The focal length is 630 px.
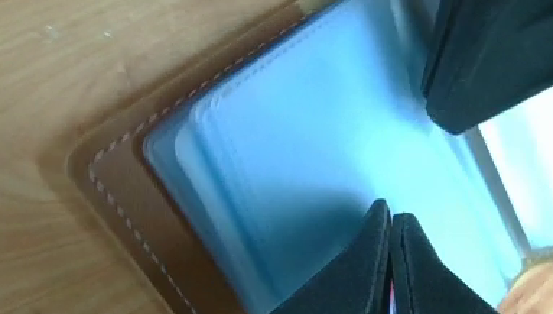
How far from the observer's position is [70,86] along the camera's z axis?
0.415ft

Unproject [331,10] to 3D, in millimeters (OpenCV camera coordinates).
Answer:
(13, -33, 143)

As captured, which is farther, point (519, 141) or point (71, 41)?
point (519, 141)

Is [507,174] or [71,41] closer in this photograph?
[71,41]

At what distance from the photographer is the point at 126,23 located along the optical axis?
129 mm

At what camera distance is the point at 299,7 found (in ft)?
0.472

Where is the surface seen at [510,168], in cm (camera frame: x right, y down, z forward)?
(6.6, 0.3, 16.8)

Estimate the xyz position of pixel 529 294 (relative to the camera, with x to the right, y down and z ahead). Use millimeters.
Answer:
(79, 43, 185)

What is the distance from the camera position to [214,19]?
13.6 cm

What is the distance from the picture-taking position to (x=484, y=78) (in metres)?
0.128

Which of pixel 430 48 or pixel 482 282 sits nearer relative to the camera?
pixel 430 48

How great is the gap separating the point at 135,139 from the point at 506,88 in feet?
0.259

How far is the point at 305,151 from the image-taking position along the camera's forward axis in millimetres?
141

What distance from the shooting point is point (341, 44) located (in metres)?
0.144

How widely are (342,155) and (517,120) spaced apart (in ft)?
0.185

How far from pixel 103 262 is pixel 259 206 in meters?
0.032

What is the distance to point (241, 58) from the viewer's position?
0.139m

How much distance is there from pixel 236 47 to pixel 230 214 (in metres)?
0.036

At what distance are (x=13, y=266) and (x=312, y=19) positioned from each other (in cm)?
7.7

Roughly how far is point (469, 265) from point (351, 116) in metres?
0.056

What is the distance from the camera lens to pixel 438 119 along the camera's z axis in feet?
0.466
